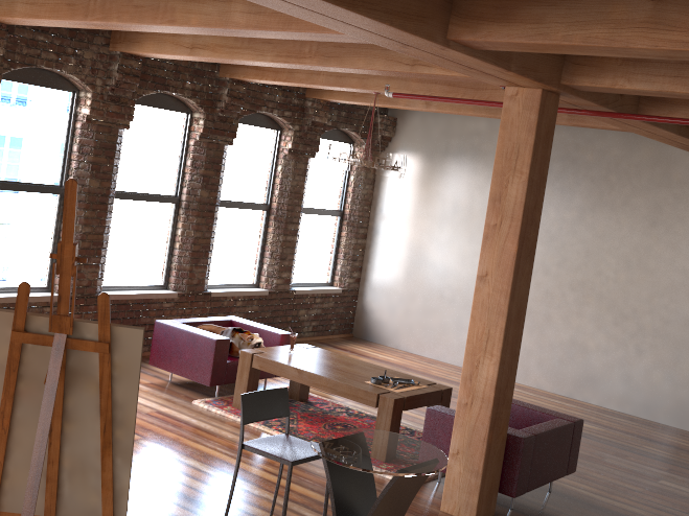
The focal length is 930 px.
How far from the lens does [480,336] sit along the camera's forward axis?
6535 mm

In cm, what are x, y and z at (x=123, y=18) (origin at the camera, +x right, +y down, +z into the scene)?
(-158, -173, 671)

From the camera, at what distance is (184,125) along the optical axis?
34.0 feet

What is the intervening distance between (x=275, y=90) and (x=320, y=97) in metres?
0.60

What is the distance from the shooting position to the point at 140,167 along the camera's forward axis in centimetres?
1000

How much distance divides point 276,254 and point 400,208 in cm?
201

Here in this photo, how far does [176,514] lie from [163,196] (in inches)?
192

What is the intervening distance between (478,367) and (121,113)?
482cm

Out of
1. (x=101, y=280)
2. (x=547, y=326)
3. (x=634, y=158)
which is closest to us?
(x=101, y=280)

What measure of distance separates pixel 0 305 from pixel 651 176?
7.05 meters

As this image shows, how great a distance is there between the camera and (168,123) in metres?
10.2

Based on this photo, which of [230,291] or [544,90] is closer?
[544,90]

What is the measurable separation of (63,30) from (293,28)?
3.85m

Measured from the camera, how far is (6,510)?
13.8 feet

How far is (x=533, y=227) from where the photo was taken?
21.3 ft

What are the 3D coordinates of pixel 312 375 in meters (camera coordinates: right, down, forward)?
(-0.27, 1.01, 8.07)

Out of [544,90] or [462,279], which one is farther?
[462,279]

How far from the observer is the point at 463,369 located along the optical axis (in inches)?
261

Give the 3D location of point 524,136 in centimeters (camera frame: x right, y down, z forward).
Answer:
(125, -85, 633)

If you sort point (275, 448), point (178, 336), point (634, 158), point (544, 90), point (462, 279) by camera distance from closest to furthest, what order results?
1. point (275, 448)
2. point (544, 90)
3. point (178, 336)
4. point (634, 158)
5. point (462, 279)

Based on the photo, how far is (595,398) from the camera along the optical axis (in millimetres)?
10886

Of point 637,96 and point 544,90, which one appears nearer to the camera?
point 544,90

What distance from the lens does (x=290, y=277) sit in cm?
1189
